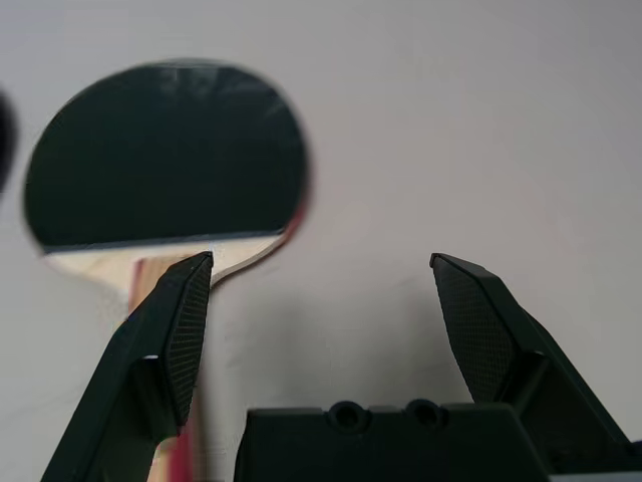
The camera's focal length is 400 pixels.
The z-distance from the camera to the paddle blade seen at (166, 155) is 22.7 cm.
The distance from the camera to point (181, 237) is 20.5 cm.
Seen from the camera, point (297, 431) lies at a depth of 6.1 cm.
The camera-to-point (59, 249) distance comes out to 20.4 cm.
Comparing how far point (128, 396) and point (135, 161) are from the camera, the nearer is point (128, 396).
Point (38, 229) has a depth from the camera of 20.8 cm.
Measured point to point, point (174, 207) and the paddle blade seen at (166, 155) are 3.6 cm apart.
